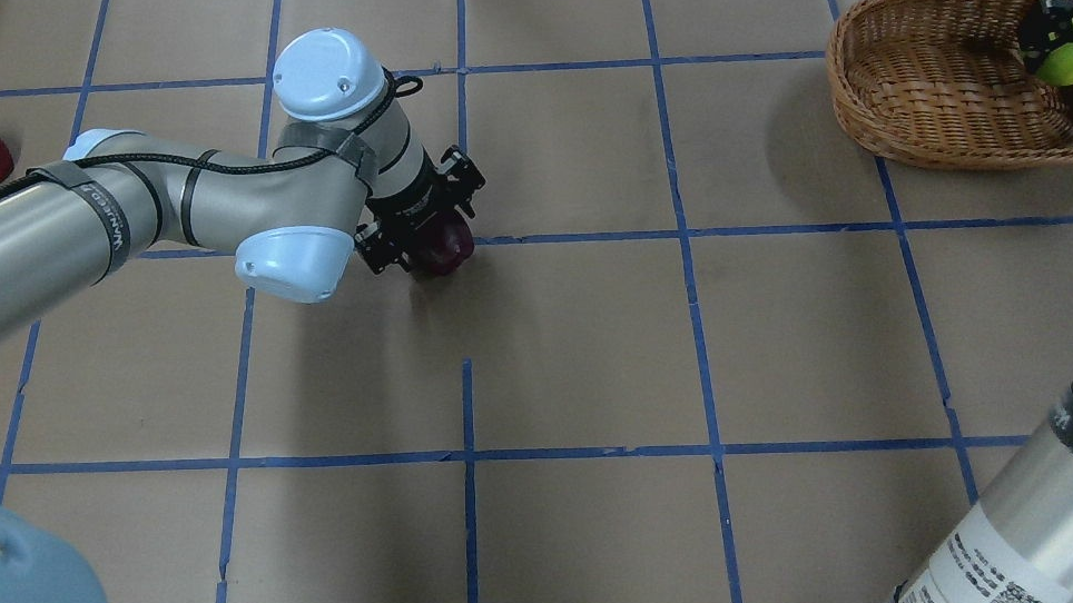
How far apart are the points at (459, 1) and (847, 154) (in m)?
0.515
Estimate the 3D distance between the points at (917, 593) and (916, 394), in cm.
39.9
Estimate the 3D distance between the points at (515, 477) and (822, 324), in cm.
36.4
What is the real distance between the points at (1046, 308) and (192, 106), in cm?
100.0
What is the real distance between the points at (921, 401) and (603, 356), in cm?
31.9
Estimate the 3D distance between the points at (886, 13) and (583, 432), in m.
0.614
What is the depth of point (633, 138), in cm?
93.2
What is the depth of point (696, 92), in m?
0.950
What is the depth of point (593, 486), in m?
0.768
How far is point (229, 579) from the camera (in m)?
0.749
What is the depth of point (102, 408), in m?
0.826
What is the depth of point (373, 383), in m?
0.827
